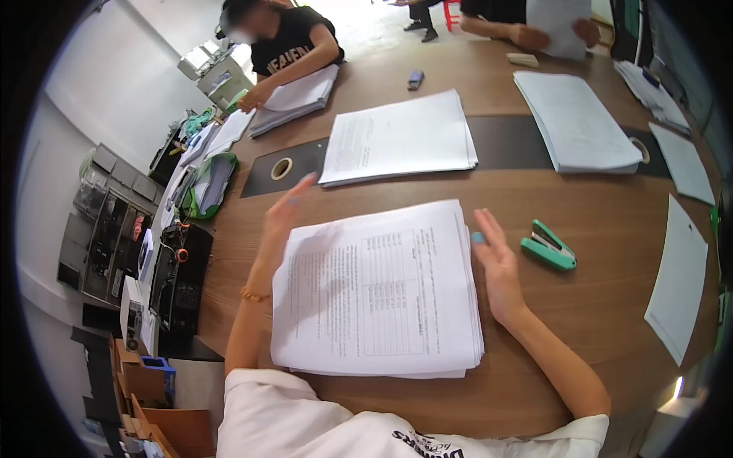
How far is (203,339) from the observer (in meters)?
0.45

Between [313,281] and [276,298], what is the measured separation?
0.265 ft

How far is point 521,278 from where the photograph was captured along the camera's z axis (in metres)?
0.28

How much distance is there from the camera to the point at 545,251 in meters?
0.27

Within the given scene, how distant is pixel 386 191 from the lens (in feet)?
1.38

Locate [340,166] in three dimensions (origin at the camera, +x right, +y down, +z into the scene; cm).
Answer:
(-7.6, -13.9, 48.8)

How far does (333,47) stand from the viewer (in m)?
0.59

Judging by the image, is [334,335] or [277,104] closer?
[334,335]

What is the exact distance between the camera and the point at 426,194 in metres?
0.39

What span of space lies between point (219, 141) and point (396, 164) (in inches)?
35.57

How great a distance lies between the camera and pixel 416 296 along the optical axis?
28.1 centimetres

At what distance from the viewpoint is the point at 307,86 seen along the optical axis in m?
0.64

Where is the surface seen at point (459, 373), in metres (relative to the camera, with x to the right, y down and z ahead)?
(0.104, 0.177, 0.244)

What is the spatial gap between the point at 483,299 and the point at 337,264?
21.5 centimetres

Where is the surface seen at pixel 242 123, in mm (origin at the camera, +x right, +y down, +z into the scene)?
(-572, -463, 809)

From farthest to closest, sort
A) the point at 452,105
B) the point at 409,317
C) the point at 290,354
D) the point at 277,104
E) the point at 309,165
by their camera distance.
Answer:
the point at 277,104, the point at 309,165, the point at 452,105, the point at 290,354, the point at 409,317

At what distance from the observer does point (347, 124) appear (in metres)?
0.53

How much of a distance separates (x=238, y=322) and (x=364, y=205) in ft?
0.96

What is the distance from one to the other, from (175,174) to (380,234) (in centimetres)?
152.1

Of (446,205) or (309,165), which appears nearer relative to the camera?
(446,205)

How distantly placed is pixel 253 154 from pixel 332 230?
1.678 feet

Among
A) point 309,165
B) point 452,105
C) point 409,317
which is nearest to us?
point 409,317

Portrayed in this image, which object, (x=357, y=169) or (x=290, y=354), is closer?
(x=290, y=354)
